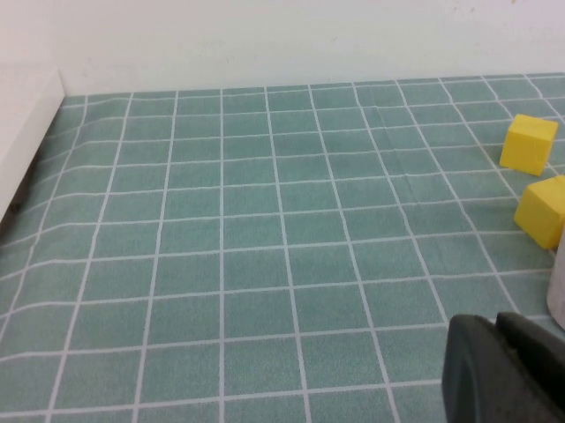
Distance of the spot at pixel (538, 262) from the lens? It's about 0.411 meters away.
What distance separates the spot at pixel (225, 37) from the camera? Maybe 0.624 meters.
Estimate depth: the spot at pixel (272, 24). Its depth is about 0.619 meters.
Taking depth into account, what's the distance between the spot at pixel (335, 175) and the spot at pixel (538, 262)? Looks like 0.190 meters.
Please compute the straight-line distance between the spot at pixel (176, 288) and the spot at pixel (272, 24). Looks like 0.359 meters.
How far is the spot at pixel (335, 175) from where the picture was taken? Its depth is about 0.510 meters.
